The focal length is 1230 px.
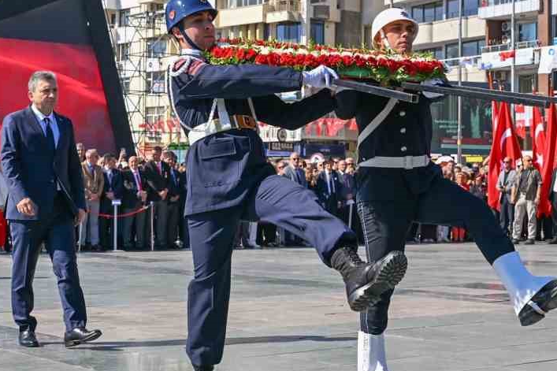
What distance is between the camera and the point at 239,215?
6.58 meters

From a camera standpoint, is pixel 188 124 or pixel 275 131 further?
pixel 275 131

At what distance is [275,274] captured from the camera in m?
17.6

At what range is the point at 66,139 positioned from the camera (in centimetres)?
1007

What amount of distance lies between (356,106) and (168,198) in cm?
1663

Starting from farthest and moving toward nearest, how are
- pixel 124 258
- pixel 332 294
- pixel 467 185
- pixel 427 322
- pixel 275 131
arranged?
1. pixel 275 131
2. pixel 467 185
3. pixel 124 258
4. pixel 332 294
5. pixel 427 322

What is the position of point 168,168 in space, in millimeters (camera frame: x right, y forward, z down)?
(-2399, 26777, -361)

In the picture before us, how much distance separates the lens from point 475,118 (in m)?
62.8

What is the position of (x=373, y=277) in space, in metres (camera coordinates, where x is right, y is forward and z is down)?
(0.45, 5.87, 0.44)

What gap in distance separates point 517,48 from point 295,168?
39206 mm

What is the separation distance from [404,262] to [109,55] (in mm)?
29182

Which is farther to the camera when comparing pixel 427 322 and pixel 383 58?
pixel 427 322

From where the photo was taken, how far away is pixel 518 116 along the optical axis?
52032mm

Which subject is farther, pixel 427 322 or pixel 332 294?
pixel 332 294

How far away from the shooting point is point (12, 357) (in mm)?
8745

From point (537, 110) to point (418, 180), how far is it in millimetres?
30305

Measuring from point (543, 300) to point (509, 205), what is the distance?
24.8 meters

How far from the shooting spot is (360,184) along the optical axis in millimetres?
7182

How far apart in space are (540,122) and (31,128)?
2366cm

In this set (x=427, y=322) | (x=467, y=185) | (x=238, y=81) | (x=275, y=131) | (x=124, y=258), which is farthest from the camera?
(x=275, y=131)

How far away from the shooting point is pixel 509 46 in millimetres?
65751

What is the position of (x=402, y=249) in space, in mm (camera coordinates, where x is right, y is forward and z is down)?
(684, 6834, 352)

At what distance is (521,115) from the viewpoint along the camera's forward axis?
51343 millimetres
